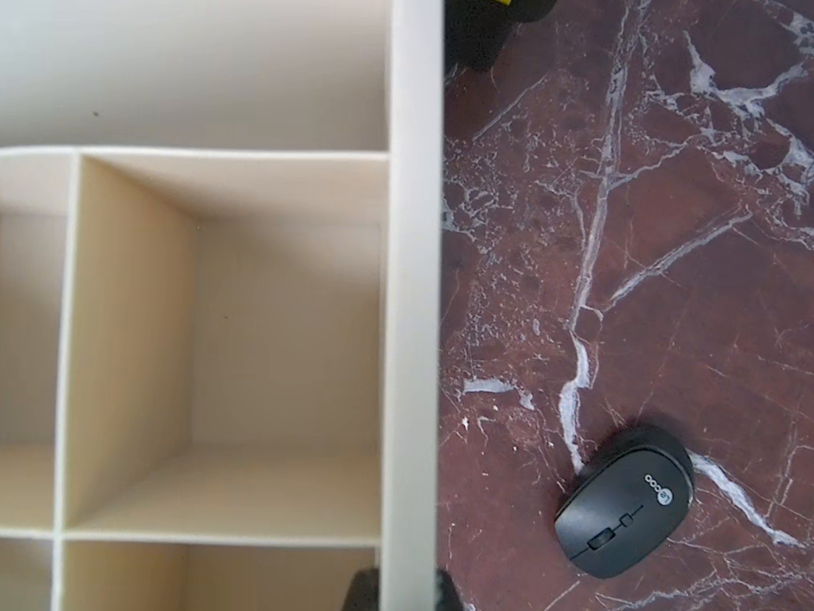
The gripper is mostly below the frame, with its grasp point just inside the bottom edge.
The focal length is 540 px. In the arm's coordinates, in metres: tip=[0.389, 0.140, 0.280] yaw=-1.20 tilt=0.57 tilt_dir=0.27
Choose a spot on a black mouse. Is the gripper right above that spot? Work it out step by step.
Black mouse: pixel (625, 499)
Where the gripper would land: (372, 415)
Offset right in the picture ≈ 0.157 m
Offset up in the picture ≈ -0.043 m
Picture right, in the arm's axes = (cos(yaw), sin(yaw)) = (cos(-1.20), sin(-1.20)) = (0.362, -0.932)
Picture up, in the arm's axes = (-sin(yaw), cos(yaw)) = (0.932, 0.362)
Move = offset right × picture right + offset up × picture up = 0.157 × (0.362, -0.932) + (-0.043) × (0.932, 0.362) = (0.017, -0.162) m
Goal = tip + move = (0.389, 0.140) + (0.017, -0.162) = (0.406, -0.022) m
Length of the move = √(0.017² + (-0.162)²) = 0.163 m
Lined up (within 0.02 m)? 0.163 ≥ 0.02, so no
